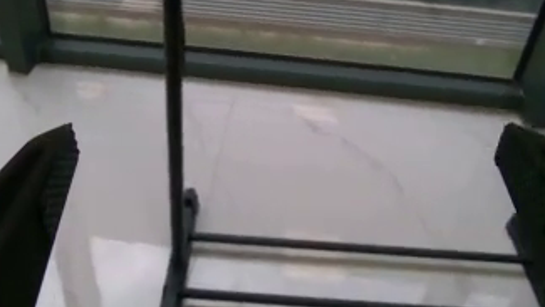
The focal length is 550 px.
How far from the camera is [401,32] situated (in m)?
1.540

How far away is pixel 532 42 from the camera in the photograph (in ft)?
5.012

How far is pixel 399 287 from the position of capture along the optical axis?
1067 millimetres

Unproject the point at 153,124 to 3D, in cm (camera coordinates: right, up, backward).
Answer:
(-30.9, 7.2, -138.0)

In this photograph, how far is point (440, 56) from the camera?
1.575 metres

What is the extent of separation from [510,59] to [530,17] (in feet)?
0.413

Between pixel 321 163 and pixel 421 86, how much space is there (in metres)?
0.423

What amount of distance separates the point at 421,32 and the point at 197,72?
0.640 metres

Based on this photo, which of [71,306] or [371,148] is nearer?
[71,306]

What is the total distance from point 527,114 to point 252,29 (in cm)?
79.4

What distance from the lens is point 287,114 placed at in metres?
1.469

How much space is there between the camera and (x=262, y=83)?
1.568 metres

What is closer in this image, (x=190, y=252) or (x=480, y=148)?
(x=190, y=252)

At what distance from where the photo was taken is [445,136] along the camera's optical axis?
4.768 feet

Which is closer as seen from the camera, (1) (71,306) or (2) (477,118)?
(1) (71,306)

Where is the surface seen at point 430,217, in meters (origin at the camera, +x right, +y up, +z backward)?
(0.343, -0.141, -1.220)

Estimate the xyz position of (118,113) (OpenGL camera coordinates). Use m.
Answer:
(-0.410, 0.105, -1.409)

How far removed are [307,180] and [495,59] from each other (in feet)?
2.317

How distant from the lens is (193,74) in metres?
1.551

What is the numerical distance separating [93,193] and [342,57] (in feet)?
2.668

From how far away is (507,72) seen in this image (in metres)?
1.599
